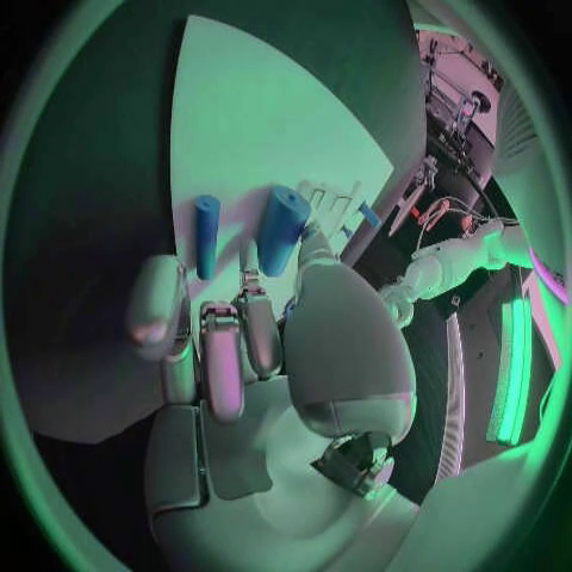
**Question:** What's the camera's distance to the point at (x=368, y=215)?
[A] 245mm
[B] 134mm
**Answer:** A

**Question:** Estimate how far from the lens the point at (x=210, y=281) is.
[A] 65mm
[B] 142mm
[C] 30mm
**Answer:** B

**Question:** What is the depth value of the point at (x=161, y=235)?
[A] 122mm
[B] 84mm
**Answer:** B

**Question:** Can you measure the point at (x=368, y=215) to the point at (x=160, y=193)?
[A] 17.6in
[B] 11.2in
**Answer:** B

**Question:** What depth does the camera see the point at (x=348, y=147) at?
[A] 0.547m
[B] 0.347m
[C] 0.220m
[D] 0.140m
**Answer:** D

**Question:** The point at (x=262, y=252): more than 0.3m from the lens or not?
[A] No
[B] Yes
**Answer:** A

